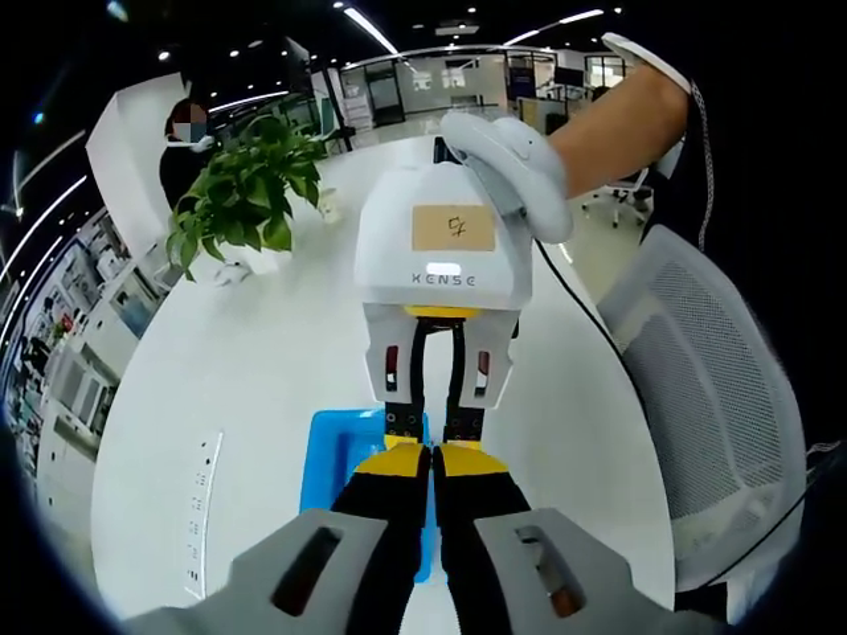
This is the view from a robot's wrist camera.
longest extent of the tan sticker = 25 mm
